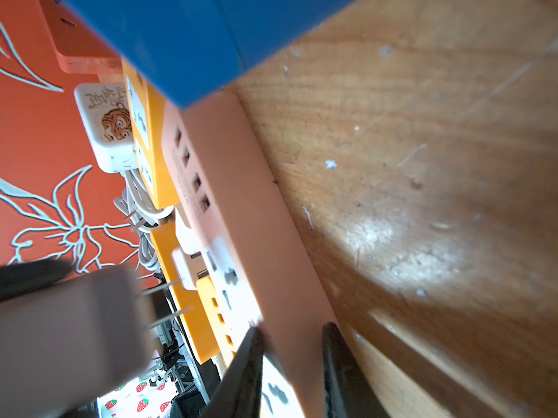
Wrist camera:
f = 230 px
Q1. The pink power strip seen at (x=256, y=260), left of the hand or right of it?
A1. left

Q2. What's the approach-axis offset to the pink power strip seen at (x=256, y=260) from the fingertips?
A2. 0.006 meters

